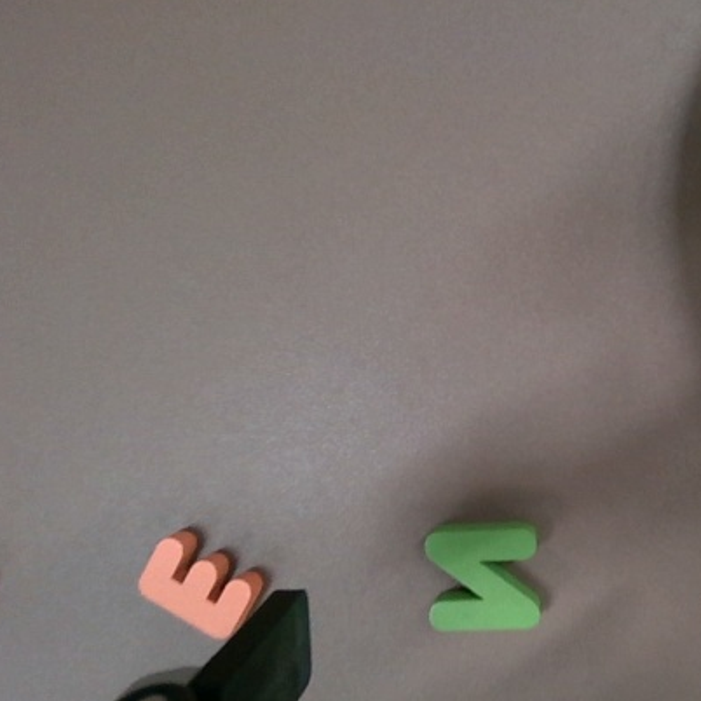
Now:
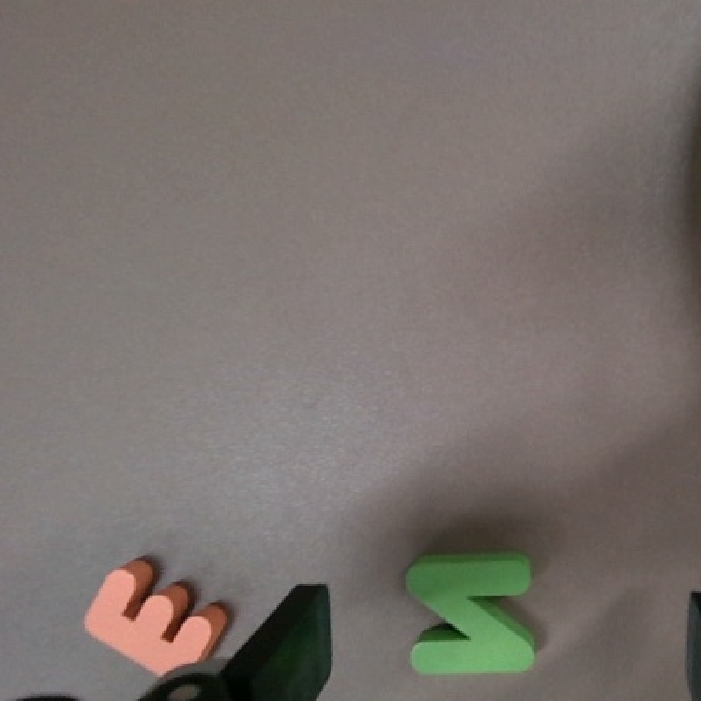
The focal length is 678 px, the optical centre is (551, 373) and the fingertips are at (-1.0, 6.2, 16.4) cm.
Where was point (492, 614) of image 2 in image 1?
[502, 577]
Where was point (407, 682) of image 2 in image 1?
[426, 639]
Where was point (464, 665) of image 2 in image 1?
[477, 622]
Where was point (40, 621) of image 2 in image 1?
[99, 585]
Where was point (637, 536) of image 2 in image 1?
[634, 507]
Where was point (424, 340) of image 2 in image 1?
[439, 331]
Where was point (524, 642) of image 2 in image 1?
[531, 602]
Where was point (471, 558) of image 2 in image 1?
[483, 527]
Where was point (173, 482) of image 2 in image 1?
[214, 460]
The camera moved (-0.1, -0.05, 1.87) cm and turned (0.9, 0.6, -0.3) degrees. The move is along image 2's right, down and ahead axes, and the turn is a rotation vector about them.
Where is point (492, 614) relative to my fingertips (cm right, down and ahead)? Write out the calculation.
Match in image 1: (502, 577)
Lens distortion: small
With the camera's turn undone = (502, 577) rotated by (-0.9, -0.6, 0.3) degrees = (493, 589)
Disparity in y = 589 - 614 = -25 px
Pixels from centre = 589 - 373 = 216 px
Depth = (focal length * move down - pixels from centre * move ahead) / disparity = (678 * (-0.05) - 216 * 1.87) / (-25) = (-33.9 - 403.92) / (-25) = -437.82 / (-25) = 17.5 cm
Right of the camera = (x - centre x) * depth / focal length = (492 - 551) * 17.5 / 678 = -1.5 cm
Down from the camera = (y - centre y) * depth / focal length = (614 - 373) * 17.5 / 678 = 6.2 cm
From the fingertips = (right, down, depth) - fingertips = (-1.5, 6.2, 17.5) - (-1.0, 6.2, 16.4) = (-0.5, 0.0, 1.1) cm
Is that point where the fingertips would close? maybe
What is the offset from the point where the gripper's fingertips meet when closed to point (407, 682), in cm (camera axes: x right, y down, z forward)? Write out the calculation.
Match in image 1: (426, 639)
Lens distortion: small
With the camera's turn undone = (426, 639) rotated by (-0.9, -0.6, 0.3) degrees = (416, 651)
Disparity in y = 651 - 682 = -31 px
Pixels from centre = 651 - 373 = 278 px
Depth = (focal length * move down - pixels from centre * move ahead) / disparity = (678 * (-0.05) - 278 * 1.87) / (-31) = (-33.9 - 519.86) / (-31) = -553.76 / (-31) = 17.9 cm
Right of the camera = (x - centre x) * depth / focal length = (407 - 551) * 17.9 / 678 = -3.8 cm
Down from the camera = (y - centre y) * depth / focal length = (682 - 373) * 17.9 / 678 = 8.2 cm
From the fingertips = (right, down, depth) - fingertips = (-3.8, 8.2, 17.9) - (-1.0, 6.2, 16.4) = (-2.8, 2.0, 1.5) cm
Is that point where the fingertips would close? no
